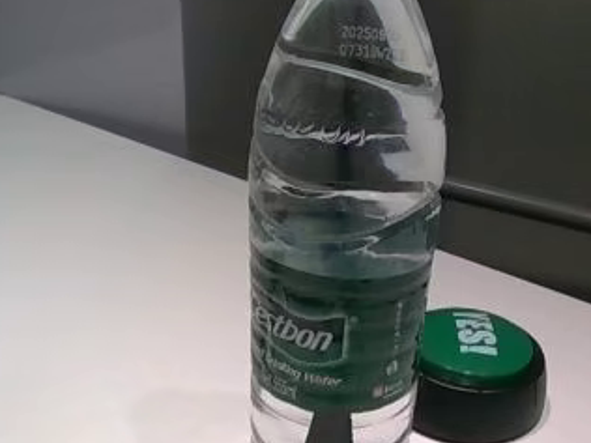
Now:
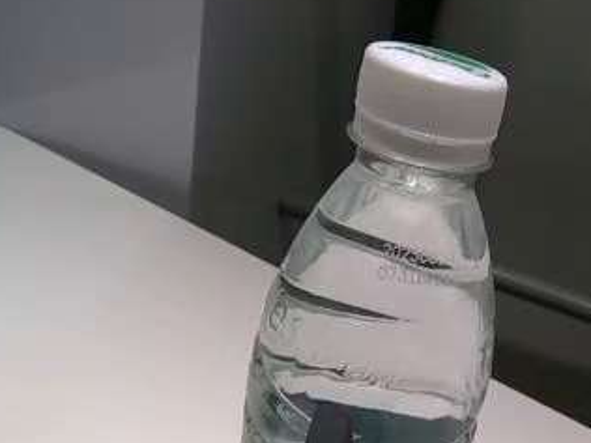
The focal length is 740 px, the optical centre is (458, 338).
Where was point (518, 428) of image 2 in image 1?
[507, 300]
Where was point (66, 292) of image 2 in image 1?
[83, 221]
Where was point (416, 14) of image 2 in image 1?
out of view
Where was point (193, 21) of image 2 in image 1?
out of view
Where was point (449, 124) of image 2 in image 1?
out of view
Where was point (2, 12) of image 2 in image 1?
out of view
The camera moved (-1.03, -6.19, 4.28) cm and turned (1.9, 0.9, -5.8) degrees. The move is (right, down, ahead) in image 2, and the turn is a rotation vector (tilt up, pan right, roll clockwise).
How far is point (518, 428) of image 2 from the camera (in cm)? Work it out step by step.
In image 1: (507, 300)
Lens distortion: small
With the camera's turn undone = (507, 300) rotated by (-1.9, -0.9, 5.8) degrees = (498, 329)
Parallax in y = 329 − 428 = -99 px
Pixels from centre = 329 − 338 = -9 px
Depth = (focal length × move down − pixels from centre × move ahead) ÷ parallax = (740 × (-6.19) − (-9) × 4.28) ÷ (-99) = (-4580.6 − (-38.52)) ÷ (-99) = -4542.08 ÷ (-99) = 45.9 cm
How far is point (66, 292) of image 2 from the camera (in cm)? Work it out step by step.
In image 1: (83, 221)
Lens distortion: small
With the camera's turn undone = (83, 221) rotated by (-1.9, -0.9, 5.8) degrees = (83, 207)
Parallax in y = 207 − 292 = -85 px
Pixels from centre = 207 − 338 = -131 px
Depth = (focal length × move down − pixels from centre × move ahead) ÷ parallax = (740 × (-6.19) − (-131) × 4.28) ÷ (-85) = (-4580.6 − (-560.68)) ÷ (-85) = -4019.92 ÷ (-85) = 47.3 cm
